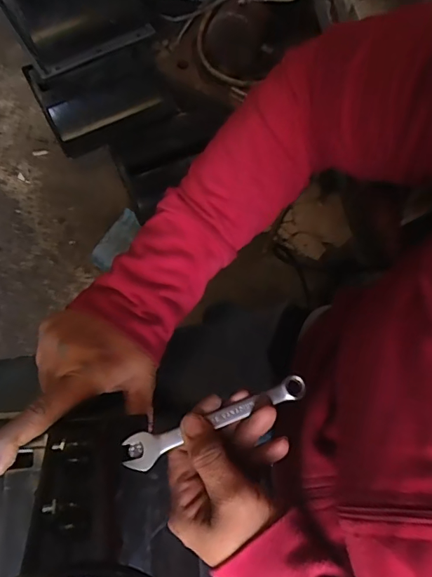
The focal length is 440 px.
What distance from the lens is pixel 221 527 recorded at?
0.832ft

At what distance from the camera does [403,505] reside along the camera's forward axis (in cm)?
19.6

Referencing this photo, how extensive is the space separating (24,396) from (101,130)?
2.245 ft

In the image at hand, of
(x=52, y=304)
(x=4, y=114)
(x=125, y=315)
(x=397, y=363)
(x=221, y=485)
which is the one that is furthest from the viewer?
(x=4, y=114)

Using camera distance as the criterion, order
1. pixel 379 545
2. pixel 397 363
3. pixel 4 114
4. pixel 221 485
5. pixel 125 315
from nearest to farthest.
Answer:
1. pixel 379 545
2. pixel 397 363
3. pixel 221 485
4. pixel 125 315
5. pixel 4 114

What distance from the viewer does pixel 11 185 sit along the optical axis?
931mm

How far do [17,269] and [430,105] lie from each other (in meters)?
0.822

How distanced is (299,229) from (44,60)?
1.923 ft

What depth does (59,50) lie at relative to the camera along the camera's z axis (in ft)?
2.710

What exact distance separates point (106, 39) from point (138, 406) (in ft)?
2.610

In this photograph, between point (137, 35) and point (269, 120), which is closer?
point (269, 120)

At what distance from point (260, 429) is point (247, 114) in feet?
0.739

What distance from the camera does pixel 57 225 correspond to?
35.29 inches

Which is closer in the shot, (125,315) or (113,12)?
(125,315)

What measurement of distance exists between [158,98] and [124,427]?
773mm

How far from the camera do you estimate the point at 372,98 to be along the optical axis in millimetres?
264

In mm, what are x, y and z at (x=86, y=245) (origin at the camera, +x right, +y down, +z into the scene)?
(-263, -88, 894)

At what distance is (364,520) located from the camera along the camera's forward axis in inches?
8.12

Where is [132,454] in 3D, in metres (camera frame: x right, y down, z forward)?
(-0.054, 0.108, 0.287)

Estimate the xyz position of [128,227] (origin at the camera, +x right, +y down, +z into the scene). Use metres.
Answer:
(-0.178, -0.125, 0.896)

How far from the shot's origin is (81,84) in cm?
85.0

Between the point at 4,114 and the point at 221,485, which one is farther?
the point at 4,114

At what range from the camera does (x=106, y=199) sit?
90.2 centimetres
